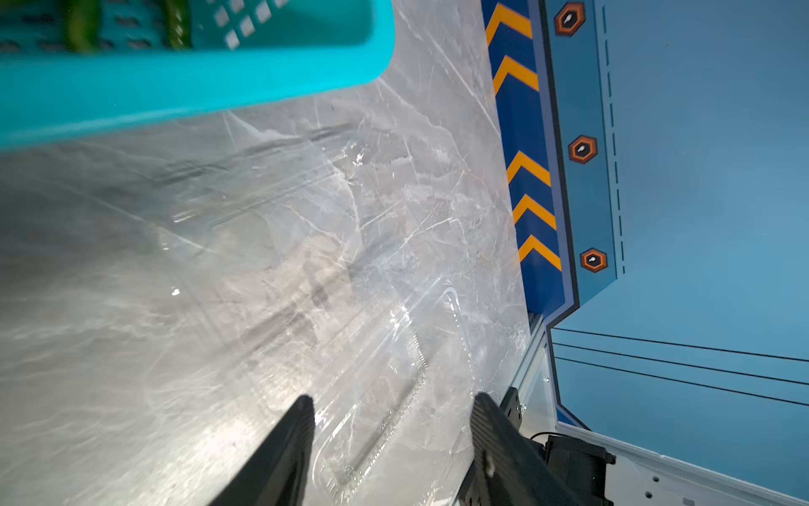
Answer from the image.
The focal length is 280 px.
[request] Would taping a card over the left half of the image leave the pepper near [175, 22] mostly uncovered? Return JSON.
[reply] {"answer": "no"}
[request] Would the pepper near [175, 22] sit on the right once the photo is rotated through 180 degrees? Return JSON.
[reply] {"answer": "yes"}
